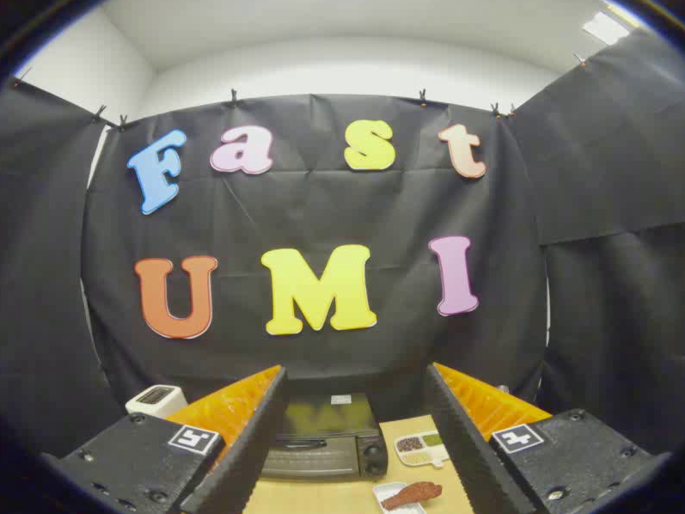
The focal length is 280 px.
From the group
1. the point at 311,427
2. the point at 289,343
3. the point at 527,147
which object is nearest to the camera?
the point at 311,427

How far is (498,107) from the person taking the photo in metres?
0.984

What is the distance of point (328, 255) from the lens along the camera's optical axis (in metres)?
0.868

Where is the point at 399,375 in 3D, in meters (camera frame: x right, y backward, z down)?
(0.181, -0.816, 0.444)

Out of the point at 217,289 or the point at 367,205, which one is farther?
the point at 367,205

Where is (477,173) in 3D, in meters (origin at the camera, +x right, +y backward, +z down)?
(0.516, -0.934, -0.376)

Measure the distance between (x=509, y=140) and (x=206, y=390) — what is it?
1645 mm

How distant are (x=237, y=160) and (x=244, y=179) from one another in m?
0.094

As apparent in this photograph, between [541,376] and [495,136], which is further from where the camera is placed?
[495,136]

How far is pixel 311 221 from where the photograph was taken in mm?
877

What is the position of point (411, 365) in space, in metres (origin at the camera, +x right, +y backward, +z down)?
(0.221, -0.824, 0.409)

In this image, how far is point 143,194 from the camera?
2.653ft

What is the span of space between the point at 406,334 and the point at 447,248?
35.2 cm

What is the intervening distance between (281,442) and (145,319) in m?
0.679

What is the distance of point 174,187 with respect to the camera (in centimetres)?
82.8

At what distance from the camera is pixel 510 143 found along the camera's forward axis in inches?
37.74

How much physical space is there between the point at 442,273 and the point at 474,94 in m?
1.020

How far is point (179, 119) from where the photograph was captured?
0.860 metres

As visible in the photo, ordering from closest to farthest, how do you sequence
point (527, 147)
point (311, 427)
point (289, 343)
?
point (311, 427), point (289, 343), point (527, 147)

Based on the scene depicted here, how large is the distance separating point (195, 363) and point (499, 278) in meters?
1.111

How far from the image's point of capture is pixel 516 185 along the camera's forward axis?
933mm

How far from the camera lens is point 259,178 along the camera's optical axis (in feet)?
2.870
